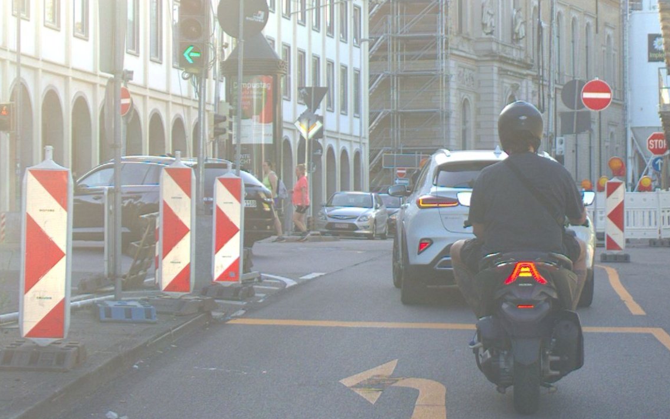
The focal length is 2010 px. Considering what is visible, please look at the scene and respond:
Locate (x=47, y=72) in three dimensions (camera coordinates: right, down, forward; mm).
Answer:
(-7112, -3355, 49772)

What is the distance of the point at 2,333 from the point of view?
1406cm

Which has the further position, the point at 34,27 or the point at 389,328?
the point at 34,27

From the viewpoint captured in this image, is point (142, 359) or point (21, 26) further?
point (21, 26)

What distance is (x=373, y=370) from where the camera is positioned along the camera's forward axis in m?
13.4

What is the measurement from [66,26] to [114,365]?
3958cm

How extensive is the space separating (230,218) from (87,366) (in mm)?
7426

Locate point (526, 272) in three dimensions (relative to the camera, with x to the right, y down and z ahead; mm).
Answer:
(1037, 336, 10883)

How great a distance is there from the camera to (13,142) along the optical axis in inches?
1866

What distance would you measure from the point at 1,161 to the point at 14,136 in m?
0.69

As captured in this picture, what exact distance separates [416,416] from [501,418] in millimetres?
479

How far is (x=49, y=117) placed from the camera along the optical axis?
164ft

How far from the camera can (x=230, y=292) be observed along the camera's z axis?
19.5 metres

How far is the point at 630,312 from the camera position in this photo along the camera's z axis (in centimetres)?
1875

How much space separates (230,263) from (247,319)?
2310mm

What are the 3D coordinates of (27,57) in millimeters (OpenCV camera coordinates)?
(-7278, -3562, 47636)

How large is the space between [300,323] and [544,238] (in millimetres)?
5989

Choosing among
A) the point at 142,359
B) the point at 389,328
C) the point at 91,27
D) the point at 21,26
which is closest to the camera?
the point at 142,359

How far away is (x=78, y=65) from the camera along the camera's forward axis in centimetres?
5184

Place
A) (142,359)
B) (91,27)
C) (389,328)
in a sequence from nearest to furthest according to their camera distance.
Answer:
(142,359)
(389,328)
(91,27)

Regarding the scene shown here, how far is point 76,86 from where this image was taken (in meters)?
52.1

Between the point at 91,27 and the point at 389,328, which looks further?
the point at 91,27

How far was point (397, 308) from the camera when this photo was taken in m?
18.9
